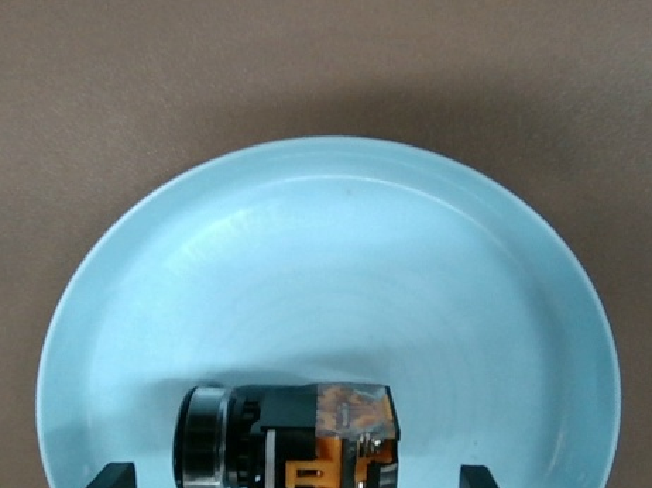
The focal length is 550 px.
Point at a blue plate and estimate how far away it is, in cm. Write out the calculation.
Pixel: (335, 257)
Opposite edges: (38, 378), (617, 378)
Apparent size = 617 - 38 = 579 px
Real size ≈ 17.9 cm
Depth = focal length · real size / apparent size = 550 · 17.9 / 579 = 17.0 cm
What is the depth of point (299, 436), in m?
0.158
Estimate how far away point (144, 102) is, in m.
0.167
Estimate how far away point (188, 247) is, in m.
0.171
